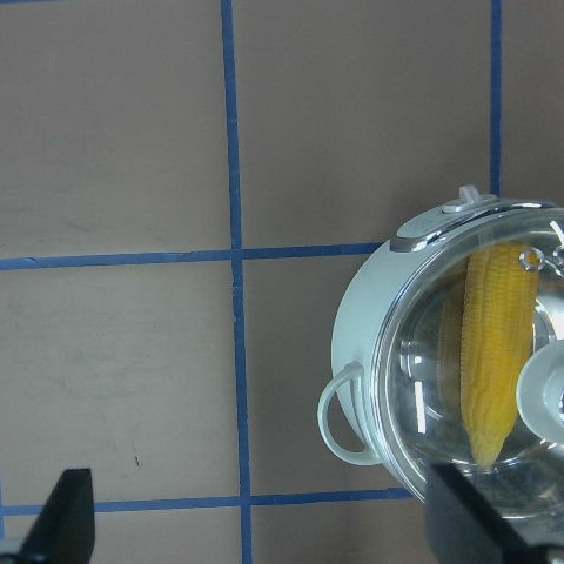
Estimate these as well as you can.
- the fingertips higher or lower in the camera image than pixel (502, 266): lower
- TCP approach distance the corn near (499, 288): 25.8 centimeters
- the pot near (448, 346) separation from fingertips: 34.3 centimeters
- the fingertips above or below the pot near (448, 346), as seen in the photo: below
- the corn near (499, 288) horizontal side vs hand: right
